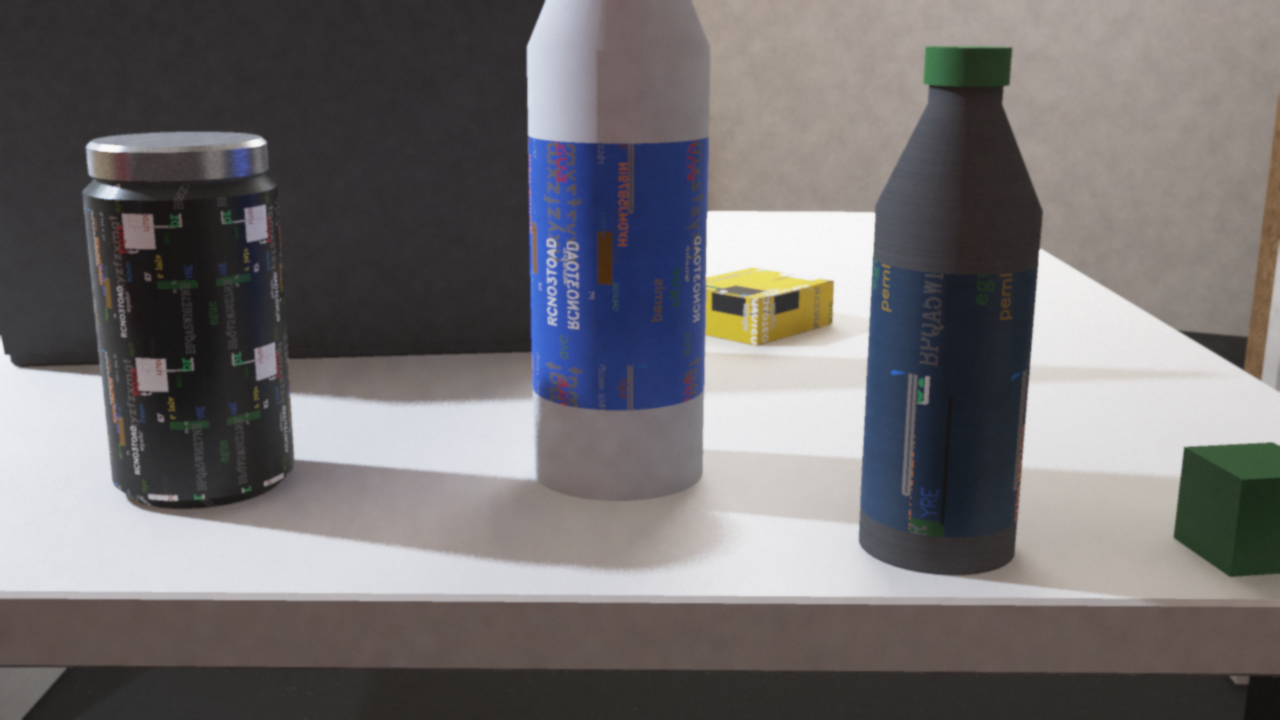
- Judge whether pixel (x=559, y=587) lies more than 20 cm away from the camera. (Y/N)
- Y.
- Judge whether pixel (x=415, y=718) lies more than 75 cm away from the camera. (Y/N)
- Y.
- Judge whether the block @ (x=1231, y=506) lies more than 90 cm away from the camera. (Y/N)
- N.
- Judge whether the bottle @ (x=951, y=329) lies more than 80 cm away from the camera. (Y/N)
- N.
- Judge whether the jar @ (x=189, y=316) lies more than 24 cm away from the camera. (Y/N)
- Y.
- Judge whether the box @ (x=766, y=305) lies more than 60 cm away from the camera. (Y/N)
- Y.
